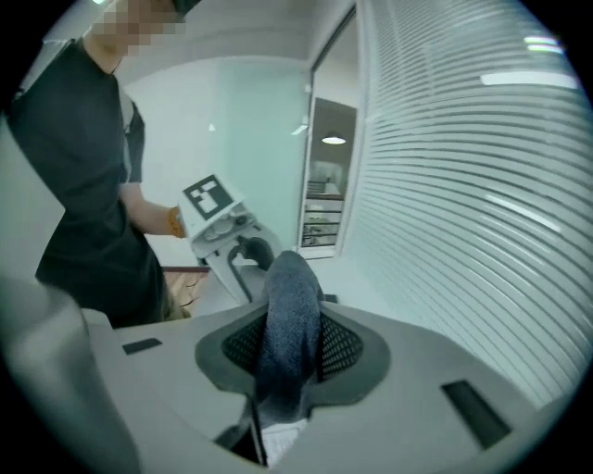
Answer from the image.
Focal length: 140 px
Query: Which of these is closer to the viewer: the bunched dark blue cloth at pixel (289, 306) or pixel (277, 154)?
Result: The bunched dark blue cloth at pixel (289, 306).
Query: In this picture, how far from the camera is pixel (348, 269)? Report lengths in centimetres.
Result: 29.1 cm.
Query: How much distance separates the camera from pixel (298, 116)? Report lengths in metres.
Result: 1.164 m.
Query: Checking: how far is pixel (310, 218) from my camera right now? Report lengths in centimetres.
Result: 220.9 cm.
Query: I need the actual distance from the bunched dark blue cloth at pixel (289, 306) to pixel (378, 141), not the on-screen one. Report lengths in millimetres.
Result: 586 mm.
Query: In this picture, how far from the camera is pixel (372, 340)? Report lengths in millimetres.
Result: 50 mm.
